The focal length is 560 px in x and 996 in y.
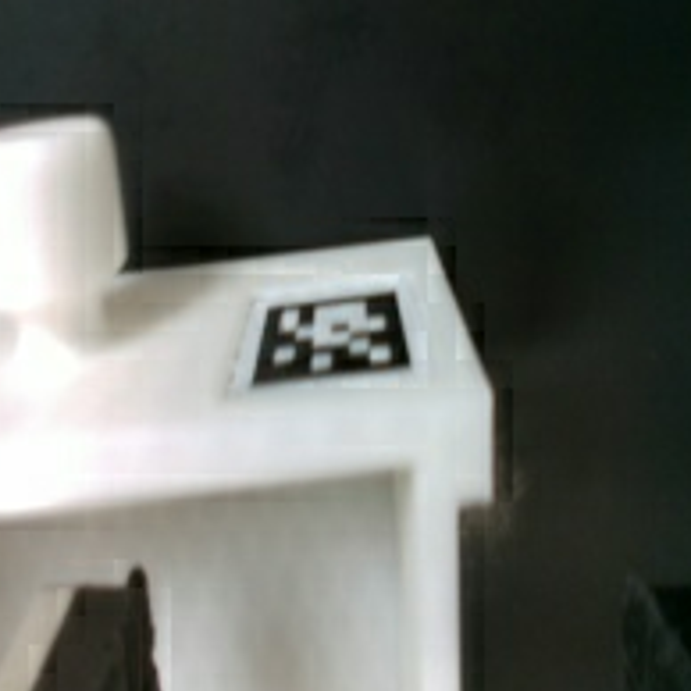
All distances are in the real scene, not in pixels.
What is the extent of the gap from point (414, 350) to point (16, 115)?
72 millimetres

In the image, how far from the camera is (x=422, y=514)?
0.206 feet

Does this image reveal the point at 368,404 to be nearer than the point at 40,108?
Yes

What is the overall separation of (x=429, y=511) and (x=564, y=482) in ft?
0.200

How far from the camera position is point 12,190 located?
0.219ft

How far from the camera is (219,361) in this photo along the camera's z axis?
0.237 feet

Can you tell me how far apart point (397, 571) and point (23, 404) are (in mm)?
70

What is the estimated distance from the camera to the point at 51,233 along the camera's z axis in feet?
0.227

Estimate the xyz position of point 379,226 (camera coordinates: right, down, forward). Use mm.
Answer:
(6, -12, 100)

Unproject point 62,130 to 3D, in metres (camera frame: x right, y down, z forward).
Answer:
(-0.037, -0.016, 0.073)

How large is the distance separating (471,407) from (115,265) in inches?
1.91

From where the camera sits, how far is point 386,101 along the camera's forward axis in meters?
0.095

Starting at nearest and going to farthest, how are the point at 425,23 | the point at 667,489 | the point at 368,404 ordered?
the point at 368,404
the point at 425,23
the point at 667,489

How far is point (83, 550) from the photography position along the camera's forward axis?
111 mm

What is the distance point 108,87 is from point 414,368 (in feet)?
0.201

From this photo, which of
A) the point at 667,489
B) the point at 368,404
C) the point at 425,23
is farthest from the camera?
the point at 667,489

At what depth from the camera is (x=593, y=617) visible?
12.0 centimetres

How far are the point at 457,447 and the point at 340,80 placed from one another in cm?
4.8

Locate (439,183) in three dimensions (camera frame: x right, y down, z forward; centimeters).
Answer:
(1.7, -1.6, 9.9)

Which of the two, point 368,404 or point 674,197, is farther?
point 674,197

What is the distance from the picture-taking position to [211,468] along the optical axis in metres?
0.061

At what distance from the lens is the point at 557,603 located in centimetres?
11.9
